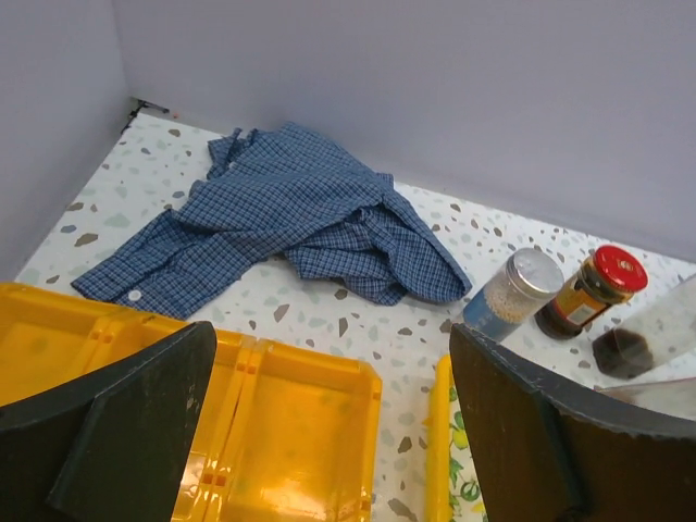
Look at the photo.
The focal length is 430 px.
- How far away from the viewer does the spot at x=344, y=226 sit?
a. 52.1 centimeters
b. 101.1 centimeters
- a.
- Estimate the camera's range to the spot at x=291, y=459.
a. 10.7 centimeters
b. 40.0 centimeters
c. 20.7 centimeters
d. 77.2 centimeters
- b.
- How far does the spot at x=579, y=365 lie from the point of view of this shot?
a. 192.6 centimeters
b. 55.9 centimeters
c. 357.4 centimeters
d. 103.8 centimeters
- b.
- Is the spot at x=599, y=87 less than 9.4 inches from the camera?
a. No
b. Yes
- a.
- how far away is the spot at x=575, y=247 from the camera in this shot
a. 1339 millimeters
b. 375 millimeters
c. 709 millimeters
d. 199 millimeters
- c.
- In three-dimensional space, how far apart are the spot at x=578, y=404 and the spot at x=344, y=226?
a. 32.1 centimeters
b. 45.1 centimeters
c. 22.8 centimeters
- b.
